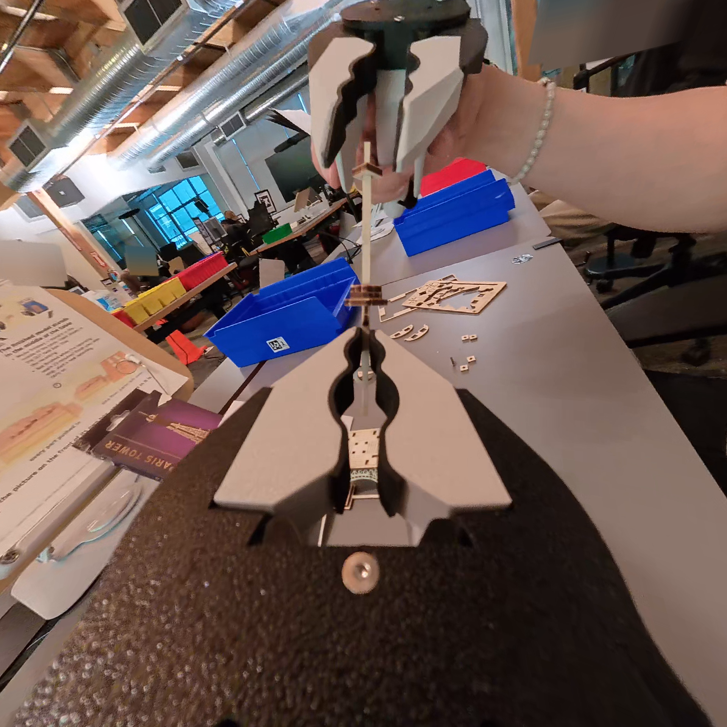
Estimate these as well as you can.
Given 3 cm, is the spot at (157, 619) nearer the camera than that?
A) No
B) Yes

A) No

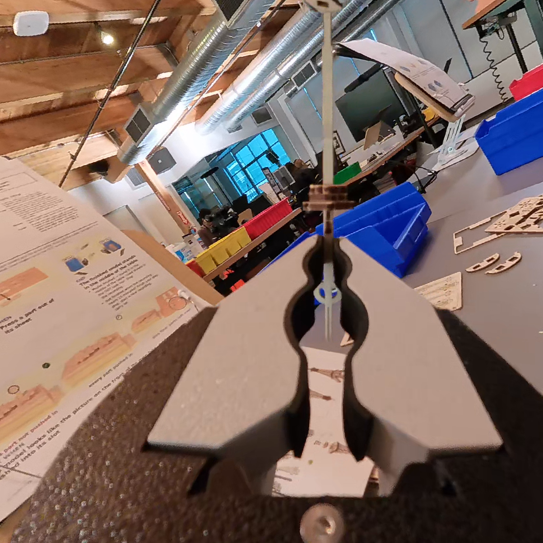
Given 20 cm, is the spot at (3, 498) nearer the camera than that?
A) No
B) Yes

A) No

